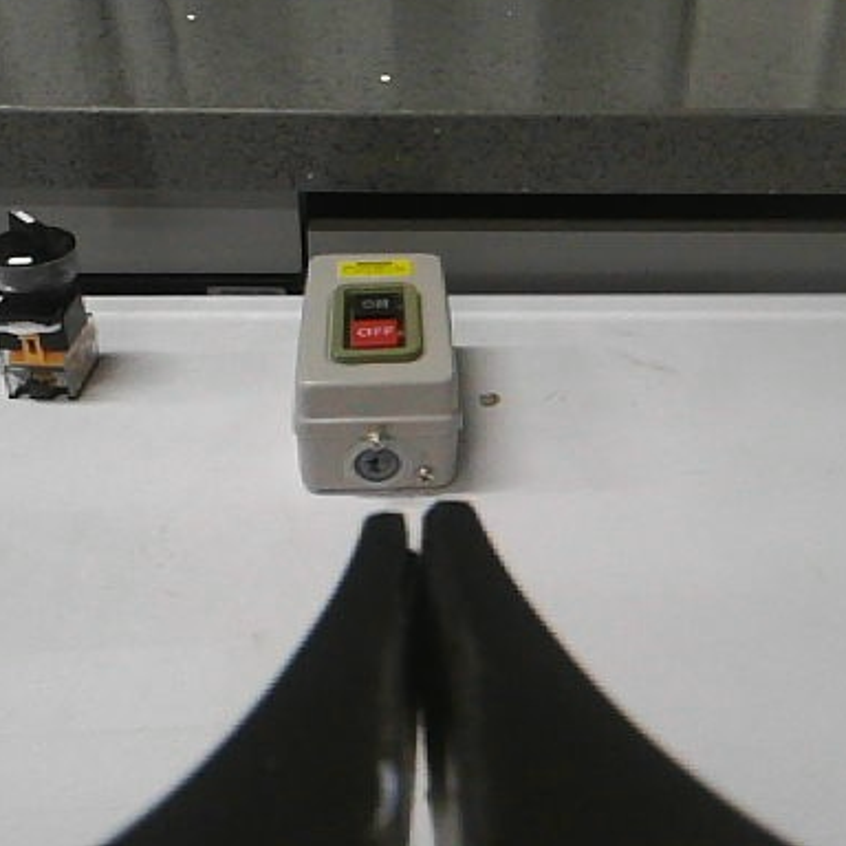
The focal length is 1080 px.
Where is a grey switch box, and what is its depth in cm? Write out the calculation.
Pixel: (375, 380)
Endpoints: (298, 372), (454, 372)
Size in pixels = 454 - 298 = 156 px
True size ≈ 5.5 cm
Depth = focal length · true size / size in pixels = 1080 · 5.5 / 156 = 38.1 cm
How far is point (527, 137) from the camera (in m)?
0.485
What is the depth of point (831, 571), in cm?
36.4
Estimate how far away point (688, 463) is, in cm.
41.5
